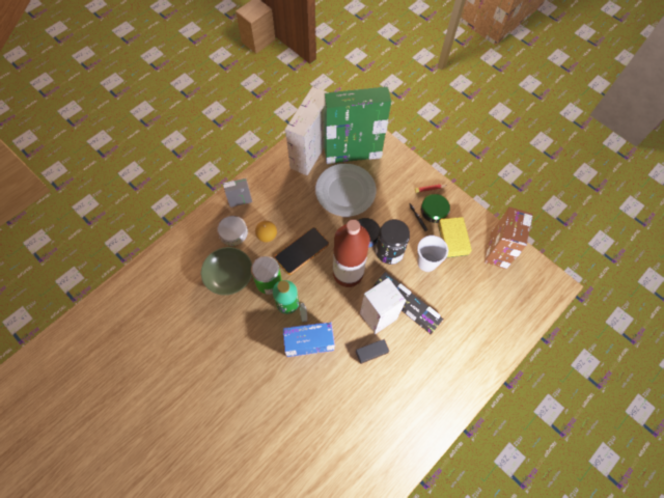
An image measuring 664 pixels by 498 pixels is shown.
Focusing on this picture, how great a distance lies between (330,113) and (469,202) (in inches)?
20.20

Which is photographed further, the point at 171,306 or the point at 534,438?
the point at 534,438

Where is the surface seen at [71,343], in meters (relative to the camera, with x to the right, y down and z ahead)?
(-0.705, 0.256, 1.375)

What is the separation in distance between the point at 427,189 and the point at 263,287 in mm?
590

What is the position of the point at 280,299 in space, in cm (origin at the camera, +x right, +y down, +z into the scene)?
(-13.3, 13.0, 131.5)

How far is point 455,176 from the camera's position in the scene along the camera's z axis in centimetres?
269.6

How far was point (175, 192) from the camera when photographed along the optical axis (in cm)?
264.2

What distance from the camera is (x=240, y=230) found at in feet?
4.84

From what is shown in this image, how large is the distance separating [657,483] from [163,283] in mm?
2140

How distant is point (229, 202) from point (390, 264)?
20.07 inches

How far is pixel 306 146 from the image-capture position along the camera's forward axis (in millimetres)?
1458

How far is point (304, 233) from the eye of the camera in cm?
150.2

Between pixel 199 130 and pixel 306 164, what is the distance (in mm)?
1478

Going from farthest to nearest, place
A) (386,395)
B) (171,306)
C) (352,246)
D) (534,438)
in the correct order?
(534,438) > (171,306) > (386,395) > (352,246)

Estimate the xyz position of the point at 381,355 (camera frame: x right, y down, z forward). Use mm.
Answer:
(131, 283, 1354)

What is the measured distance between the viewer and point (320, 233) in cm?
150.3

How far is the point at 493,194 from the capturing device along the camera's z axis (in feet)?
8.71

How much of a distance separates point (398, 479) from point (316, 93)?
105.6 centimetres

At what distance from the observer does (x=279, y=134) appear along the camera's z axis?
9.162ft

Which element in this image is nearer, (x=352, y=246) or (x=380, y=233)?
(x=352, y=246)

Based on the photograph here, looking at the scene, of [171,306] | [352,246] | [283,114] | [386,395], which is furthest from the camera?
[283,114]

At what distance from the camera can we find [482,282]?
4.776 ft
